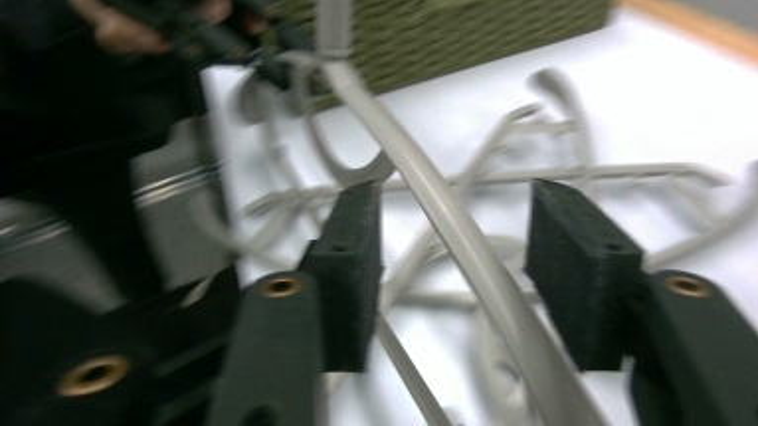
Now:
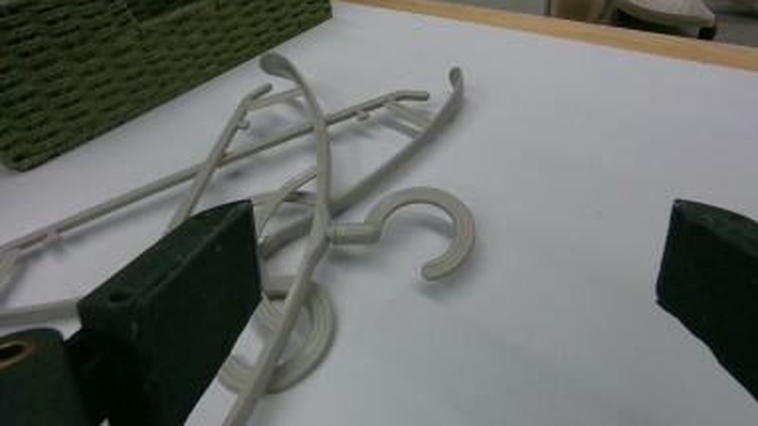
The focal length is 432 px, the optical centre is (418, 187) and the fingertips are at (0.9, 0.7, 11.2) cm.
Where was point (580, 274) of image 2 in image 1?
out of view
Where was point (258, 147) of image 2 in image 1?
[515, 179]
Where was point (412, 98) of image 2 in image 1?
[705, 177]
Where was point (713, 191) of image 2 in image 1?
out of view
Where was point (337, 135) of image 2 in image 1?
[599, 192]
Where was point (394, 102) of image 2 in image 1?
[679, 174]
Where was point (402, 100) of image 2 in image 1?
[689, 175]
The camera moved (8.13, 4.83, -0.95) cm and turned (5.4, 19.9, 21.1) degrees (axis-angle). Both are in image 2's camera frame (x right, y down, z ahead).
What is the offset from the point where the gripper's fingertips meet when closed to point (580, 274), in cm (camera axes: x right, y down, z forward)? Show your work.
Same point in image 1: out of view, so can't triangulate
Depth by eye: about 22.9 cm
Right of the camera = (x - centre x) * depth / focal length = (580 - 418) * 22.9 / 432 = 8.6 cm
Down from the camera = (y - centre y) * depth / focal length = (274 - 187) * 22.9 / 432 = 4.6 cm
From the fingertips = (right, down, depth) - fingertips = (8.6, 4.6, 22.9) - (0.9, 0.7, 11.2) = (7.7, 3.9, 11.7) cm
Is that point where the fingertips would close? no
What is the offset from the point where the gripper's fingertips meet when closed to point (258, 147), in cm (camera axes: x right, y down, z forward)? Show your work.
Same point in image 1: (515, 179)
Lens distortion: small
Without the rotation = (515, 179) rotated by (-5.4, -19.9, -21.1) degrees = (365, 213)
Parallax in x = 365 - 258 = 107 px
Pixels from centre = 365 - 418 = -53 px
Depth = (focal length * move right - pixels from centre * move ahead) / parallax = (432 * 8.13 - (-53) * (-0.95)) / 107 = (3512.16 - 50.35) / 107 = 3461.81 / 107 = 32.4 cm
Right of the camera = (x - centre x) * depth / focal length = (258 - 418) * 32.4 / 432 = -12.0 cm
Down from the camera = (y - centre y) * depth / focal length = (147 - 187) * 32.4 / 432 = -3.0 cm
From the fingertips = (right, down, depth) - fingertips = (-12.0, -3.0, 32.4) - (0.9, 0.7, 11.2) = (-12.9, -3.7, 21.2) cm
Is that point where the fingertips would close? no
